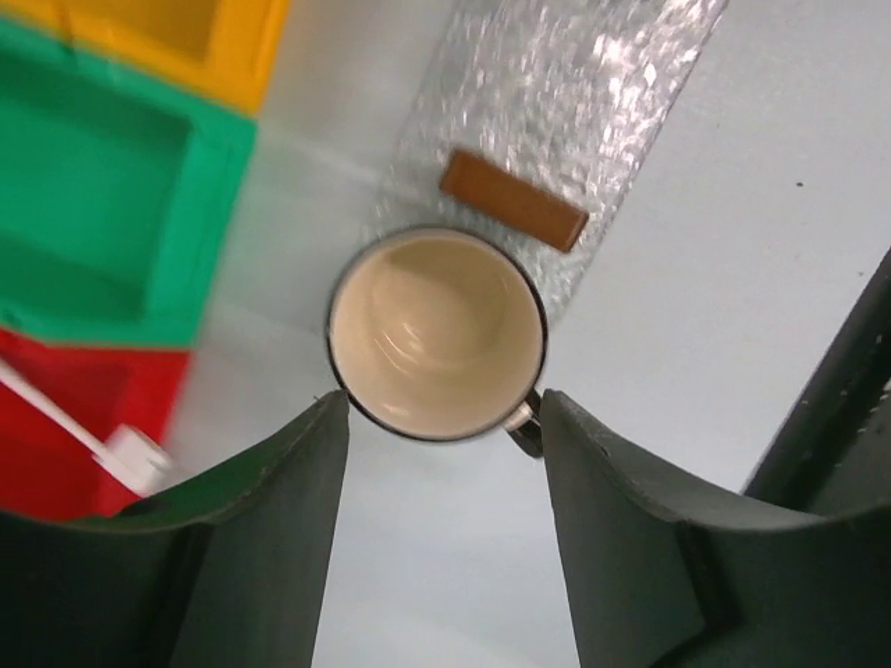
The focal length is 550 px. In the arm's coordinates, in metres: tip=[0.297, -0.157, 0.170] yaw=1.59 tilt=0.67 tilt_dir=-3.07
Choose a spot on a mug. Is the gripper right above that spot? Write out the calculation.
Mug: at (437, 330)
Spot straight below the gripper: (456, 321)
Gap right in the picture ≈ -0.010 m
Gap up in the picture ≈ -0.005 m
Picture right, in the arm's axes = (cos(yaw), sin(yaw)) = (cos(1.59), sin(1.59)) = (-0.019, 1.000)
Picture up, in the arm's axes = (-sin(yaw), cos(yaw)) = (-1.000, -0.019)
Move = gap right × picture right + gap up × picture up = -0.010 × (-0.019, 1.000) + (-0.005) × (-1.000, -0.019) = (0.005, -0.010) m
New position = tip + move = (0.297, -0.157) + (0.005, -0.010) = (0.302, -0.167) m
Length of the move = √(0.005² + (-0.010)²) = 0.011 m
Lined up (within 0.02 m)? 0.011 < 0.02, so yes
